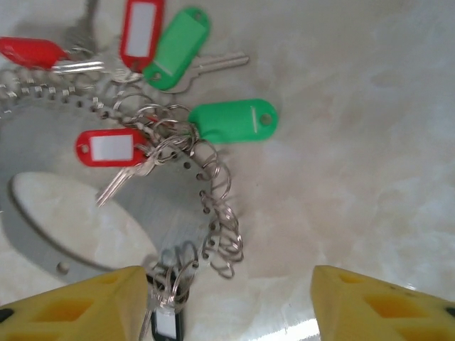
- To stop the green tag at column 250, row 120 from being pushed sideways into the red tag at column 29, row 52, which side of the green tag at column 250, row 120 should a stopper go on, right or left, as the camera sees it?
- Left.
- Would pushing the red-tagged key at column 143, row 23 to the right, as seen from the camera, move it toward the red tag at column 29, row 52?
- No.
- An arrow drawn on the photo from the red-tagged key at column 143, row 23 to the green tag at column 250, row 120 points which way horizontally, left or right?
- Right.
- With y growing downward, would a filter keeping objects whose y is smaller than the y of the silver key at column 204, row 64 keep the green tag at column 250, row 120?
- No.
